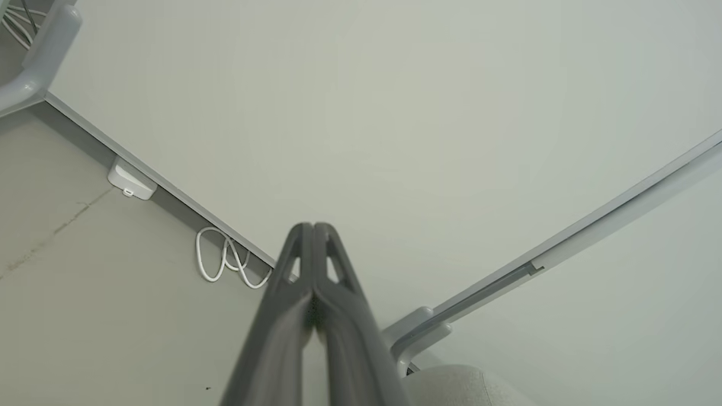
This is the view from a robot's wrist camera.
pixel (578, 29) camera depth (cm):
64
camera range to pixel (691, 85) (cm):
69
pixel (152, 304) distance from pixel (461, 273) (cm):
66
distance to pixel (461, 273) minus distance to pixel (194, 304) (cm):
19
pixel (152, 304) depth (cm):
63
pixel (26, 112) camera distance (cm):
66
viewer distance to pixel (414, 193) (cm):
78
